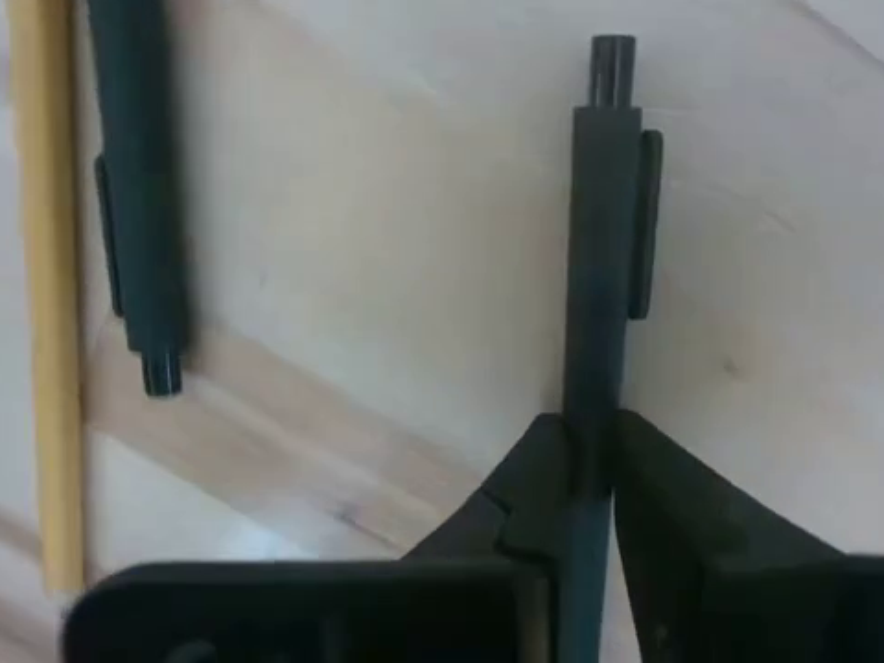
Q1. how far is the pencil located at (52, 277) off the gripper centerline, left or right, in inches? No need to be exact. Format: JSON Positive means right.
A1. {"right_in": -3}

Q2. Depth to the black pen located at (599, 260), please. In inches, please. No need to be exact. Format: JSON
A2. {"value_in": 3}

